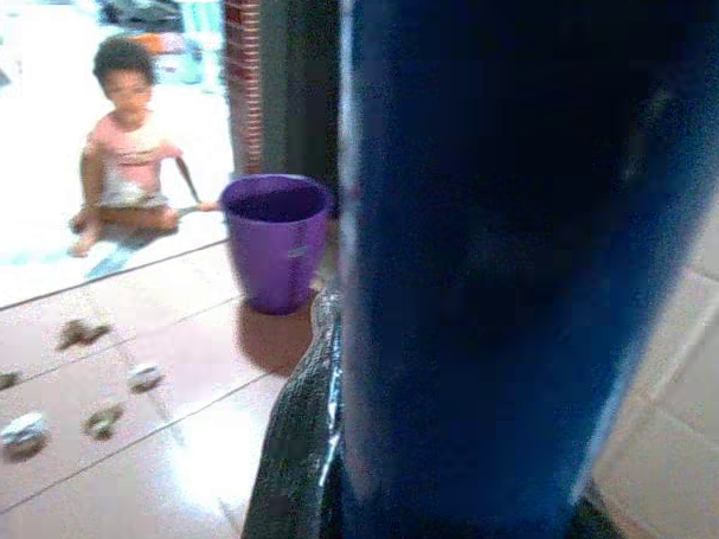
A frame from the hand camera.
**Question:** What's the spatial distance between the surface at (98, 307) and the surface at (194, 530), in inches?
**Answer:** approx. 23.9 in

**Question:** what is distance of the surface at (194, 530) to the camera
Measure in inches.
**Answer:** approx. 31.2 in

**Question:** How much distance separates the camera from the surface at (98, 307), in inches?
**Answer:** approx. 45.4 in

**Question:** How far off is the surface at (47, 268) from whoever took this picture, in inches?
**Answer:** approx. 48.5 in

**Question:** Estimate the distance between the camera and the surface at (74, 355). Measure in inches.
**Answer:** approx. 40.3 in

